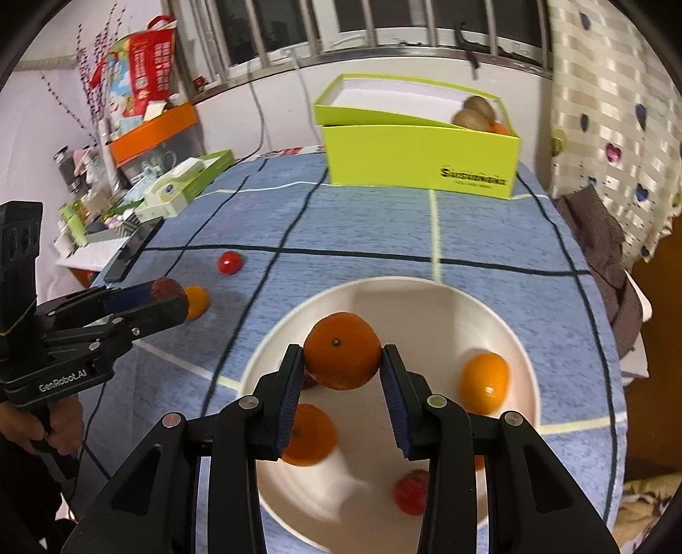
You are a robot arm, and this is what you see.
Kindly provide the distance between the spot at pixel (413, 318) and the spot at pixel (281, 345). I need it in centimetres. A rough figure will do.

approx 10 centimetres

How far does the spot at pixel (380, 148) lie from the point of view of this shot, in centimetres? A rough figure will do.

The camera is 31 centimetres from the spot at pixel (380, 148).

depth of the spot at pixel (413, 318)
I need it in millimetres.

About 195 millimetres.

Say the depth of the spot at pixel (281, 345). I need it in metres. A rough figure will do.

It's roughly 0.18 metres from the lens.

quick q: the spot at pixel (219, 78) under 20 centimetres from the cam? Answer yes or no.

No.

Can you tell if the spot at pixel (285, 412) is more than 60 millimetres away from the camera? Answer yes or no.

Yes.

